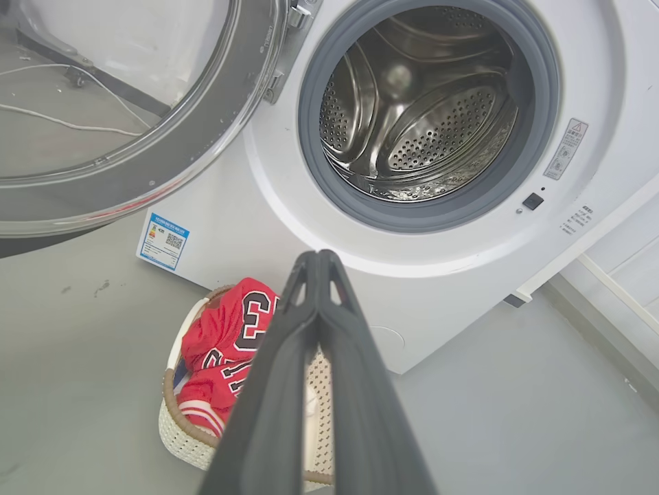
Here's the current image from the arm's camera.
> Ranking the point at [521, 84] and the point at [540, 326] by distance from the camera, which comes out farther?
The point at [540, 326].
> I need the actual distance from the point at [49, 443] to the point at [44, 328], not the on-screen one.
About 0.170 meters.
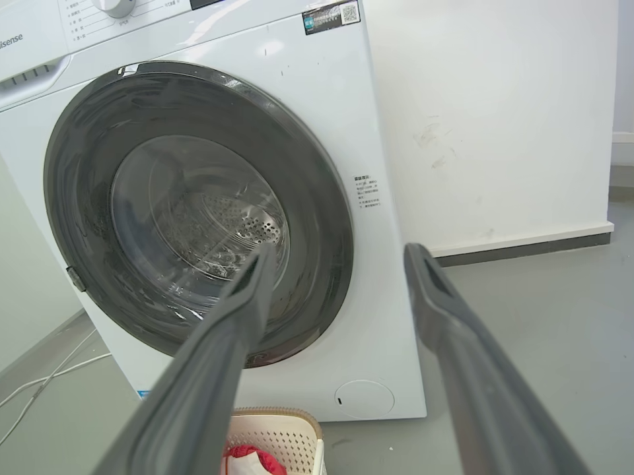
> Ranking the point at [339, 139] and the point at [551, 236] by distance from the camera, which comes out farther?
The point at [551, 236].
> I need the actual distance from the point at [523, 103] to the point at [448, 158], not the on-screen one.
About 0.245 meters.
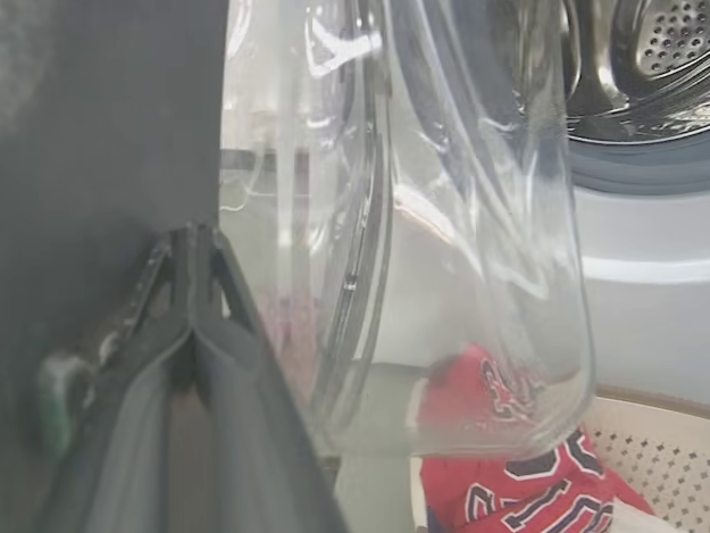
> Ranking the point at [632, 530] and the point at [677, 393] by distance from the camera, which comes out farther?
The point at [677, 393].
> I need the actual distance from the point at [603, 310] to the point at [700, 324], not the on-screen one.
About 0.082 meters.
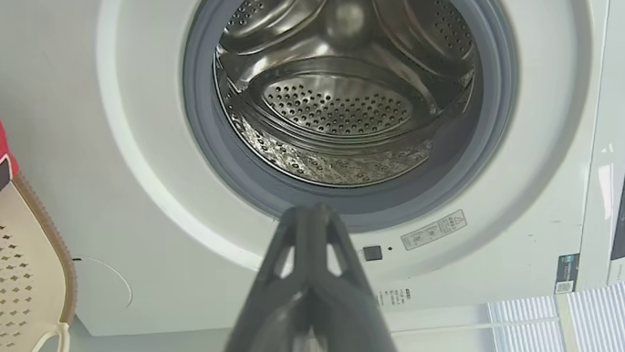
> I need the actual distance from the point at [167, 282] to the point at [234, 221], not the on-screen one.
About 0.140 meters.
